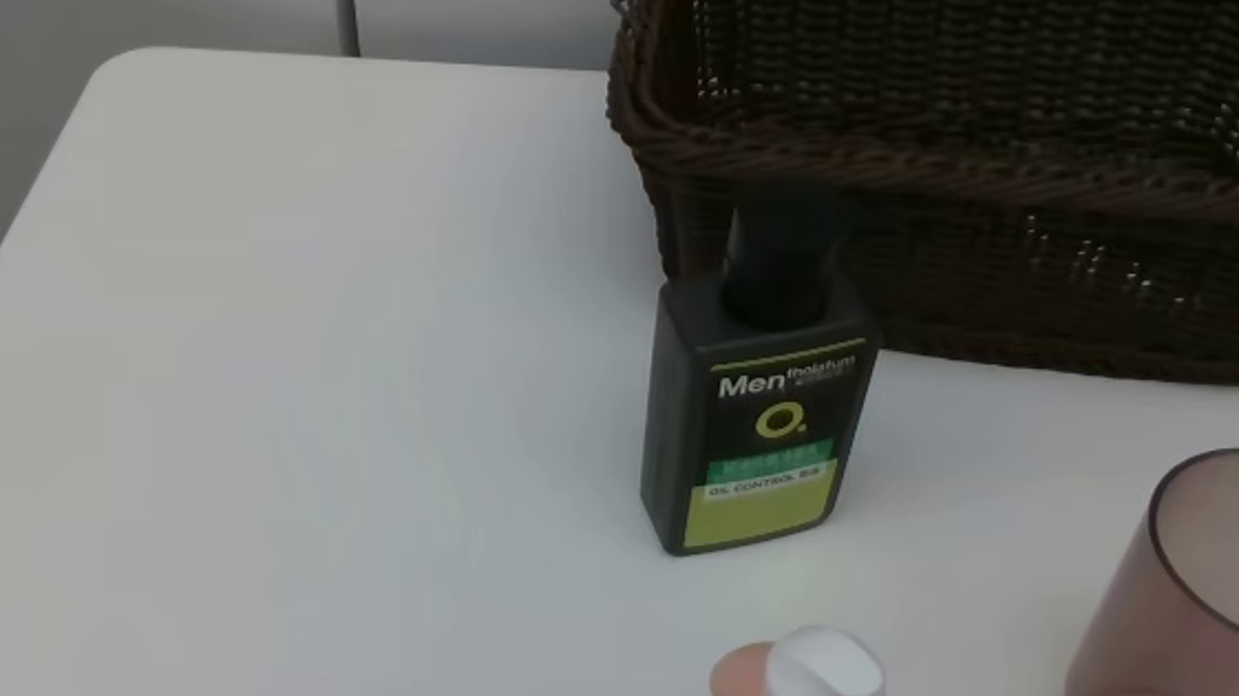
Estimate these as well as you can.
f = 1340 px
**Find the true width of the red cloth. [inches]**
no red cloth in this image

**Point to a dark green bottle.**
758,412

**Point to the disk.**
can't see any disk

